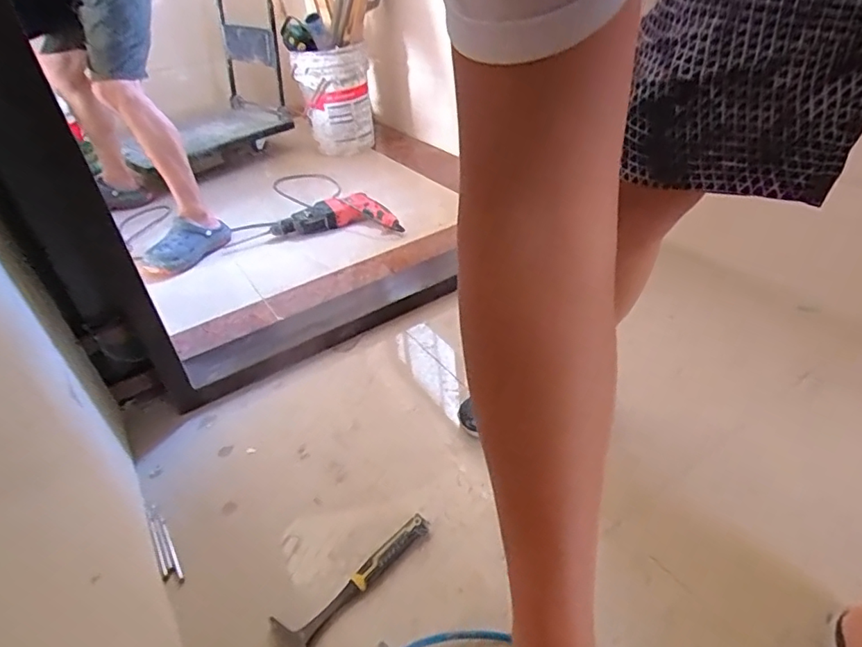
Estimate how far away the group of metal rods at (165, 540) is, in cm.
88.5
